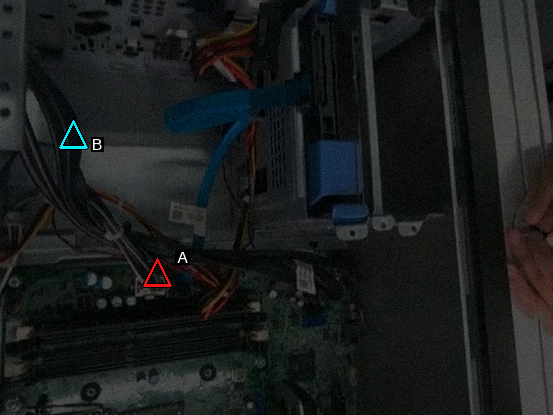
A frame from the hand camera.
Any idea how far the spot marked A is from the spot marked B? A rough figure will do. Around 97 millimeters.
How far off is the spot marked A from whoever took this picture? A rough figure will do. Around 267 millimeters.
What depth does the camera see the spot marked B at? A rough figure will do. Around 207 millimeters.
